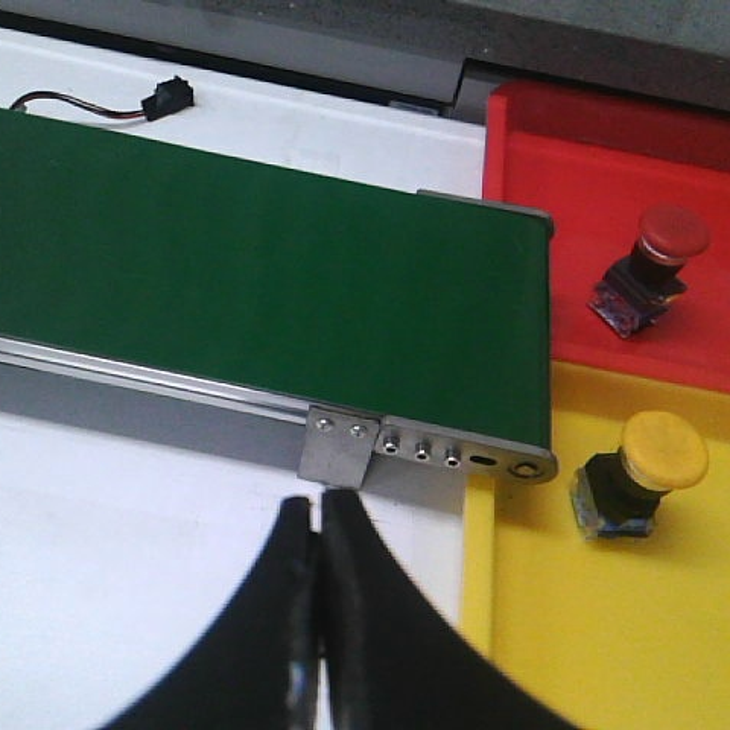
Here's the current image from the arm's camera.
If I rotate the picture 270 degrees clockwise, is the gripper above or below the yellow button at pixel (663,449)?
Below
If this photo were rotated 360 degrees, which side would the yellow button at pixel (663,449) be on, right or left?
Right
Would the yellow tray at pixel (671,630) appear on the right or left if this photo were shown unmirrored?
Right
Starting at the middle of the photo, does the path to the yellow tray at pixel (671,630) head away from or towards the left border?
Away from
